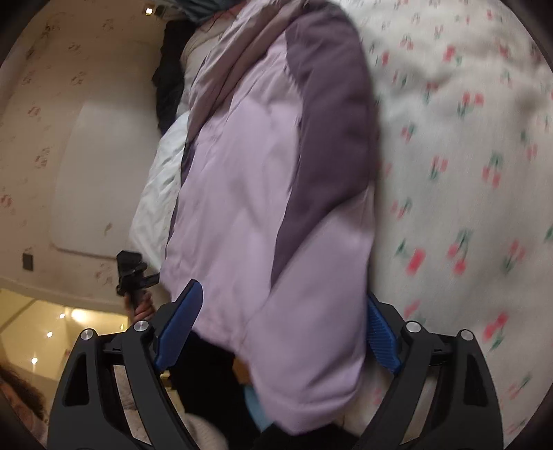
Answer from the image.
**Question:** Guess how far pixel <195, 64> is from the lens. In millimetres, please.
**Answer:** Approximately 655 mm.

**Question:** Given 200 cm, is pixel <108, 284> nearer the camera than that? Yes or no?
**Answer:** Yes

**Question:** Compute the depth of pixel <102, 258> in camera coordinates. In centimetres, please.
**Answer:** 76.1 cm from the camera.

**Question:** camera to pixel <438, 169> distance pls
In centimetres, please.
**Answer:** Somewhere near 10.2 cm.

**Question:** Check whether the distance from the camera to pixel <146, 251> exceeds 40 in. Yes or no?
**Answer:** No

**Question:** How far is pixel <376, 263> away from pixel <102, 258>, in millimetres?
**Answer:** 1113 mm

